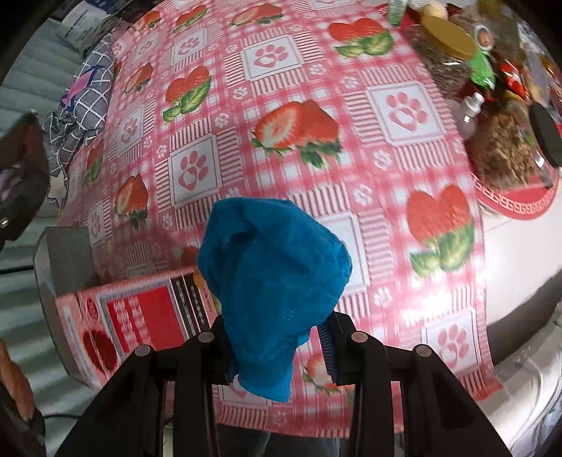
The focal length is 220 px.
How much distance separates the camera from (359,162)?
0.242 m

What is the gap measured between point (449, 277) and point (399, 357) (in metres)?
0.236

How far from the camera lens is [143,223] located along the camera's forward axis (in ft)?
1.061

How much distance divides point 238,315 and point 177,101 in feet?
1.320

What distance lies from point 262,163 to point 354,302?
211 mm

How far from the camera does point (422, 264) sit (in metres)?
0.230

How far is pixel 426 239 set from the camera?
228mm

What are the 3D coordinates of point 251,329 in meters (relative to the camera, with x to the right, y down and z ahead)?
(-0.011, 0.031, 0.070)

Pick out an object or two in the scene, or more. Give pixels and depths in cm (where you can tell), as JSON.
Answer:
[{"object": "red tray", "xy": [516, 200]}, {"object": "bunched blue cloth", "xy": [274, 274], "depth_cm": 7.1}, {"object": "red printed box", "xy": [141, 322]}, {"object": "grey container", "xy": [67, 259]}, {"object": "pink strawberry-and-paw tablecloth", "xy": [281, 63], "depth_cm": 25.8}]

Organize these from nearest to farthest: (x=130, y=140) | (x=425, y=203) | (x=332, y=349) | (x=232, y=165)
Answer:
1. (x=332, y=349)
2. (x=425, y=203)
3. (x=232, y=165)
4. (x=130, y=140)

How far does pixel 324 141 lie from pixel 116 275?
18.14 inches

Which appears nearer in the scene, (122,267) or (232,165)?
(232,165)

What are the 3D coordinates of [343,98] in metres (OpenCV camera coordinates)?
(0.081, -0.190, 0.241)

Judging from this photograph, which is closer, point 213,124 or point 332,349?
point 332,349

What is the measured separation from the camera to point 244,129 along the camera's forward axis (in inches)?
10.85

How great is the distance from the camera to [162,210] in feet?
1.023

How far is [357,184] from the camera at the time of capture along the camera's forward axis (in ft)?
0.801

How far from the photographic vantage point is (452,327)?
219 mm
